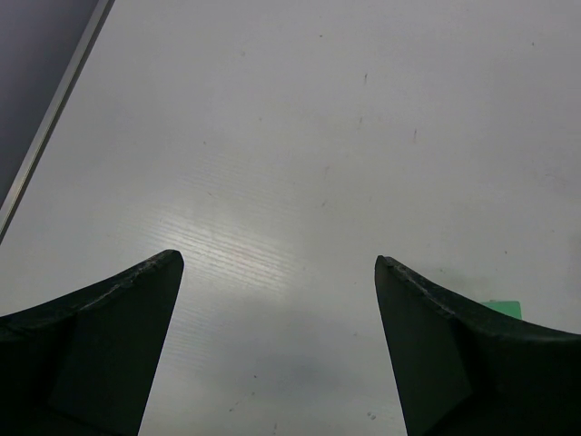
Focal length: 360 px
Q1. Please estimate how far the surface at column 84, row 129 lies from the surface at column 63, row 24.
[a] 133 millimeters
[b] 1058 millimeters
[c] 530 millimeters
[d] 266 millimeters
A1. [a] 133 millimeters

Q2. Kindly provide the distance between the surface at column 360, row 362 and the surface at column 302, row 194.
[a] 177 millimeters
[b] 110 millimeters
[c] 68 millimeters
[d] 42 millimeters
A2. [a] 177 millimeters

Q3. What depth would a depth sensor at the camera report for the surface at column 497, row 297?
[a] 524 millimeters
[b] 266 millimeters
[c] 373 millimeters
[d] 735 millimeters
A3. [c] 373 millimeters

Q4. The surface at column 192, row 382 — depth?
[a] 471 millimeters
[b] 330 millimeters
A4. [b] 330 millimeters

Q5. In this picture, how far from the camera is the surface at column 63, row 24?
[a] 392 millimeters
[b] 191 millimeters
[c] 93 millimeters
[d] 45 millimeters
A5. [a] 392 millimeters

Q6. I'm trying to figure out if the surface at column 302, row 194 or the surface at column 34, row 411 is closer to the camera. Which?
[a] the surface at column 302, row 194
[b] the surface at column 34, row 411
A6. [b] the surface at column 34, row 411

Q7. What distance is the surface at column 360, row 362 from the camera at?
[a] 348 millimeters
[b] 202 millimeters
A7. [a] 348 millimeters

